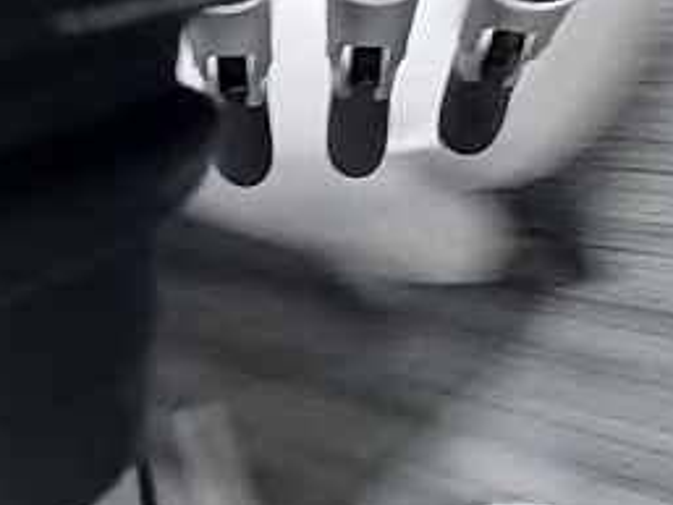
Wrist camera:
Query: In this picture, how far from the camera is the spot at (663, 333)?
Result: The depth is 574 millimeters.
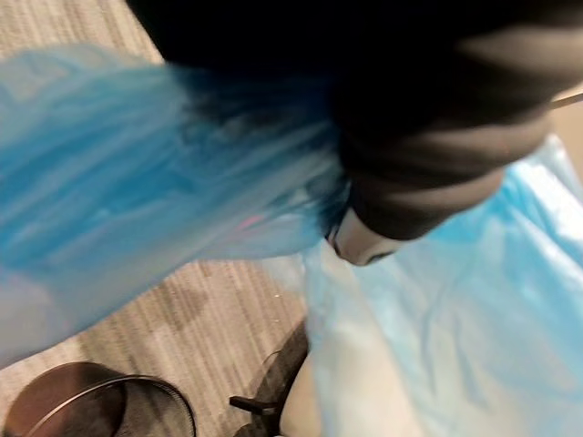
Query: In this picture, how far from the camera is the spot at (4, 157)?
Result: The depth is 130 millimeters.
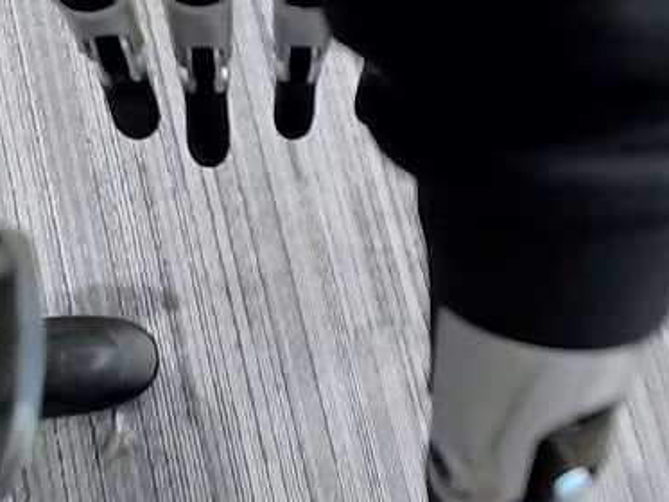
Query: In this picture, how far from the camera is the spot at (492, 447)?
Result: The depth is 73 millimeters.
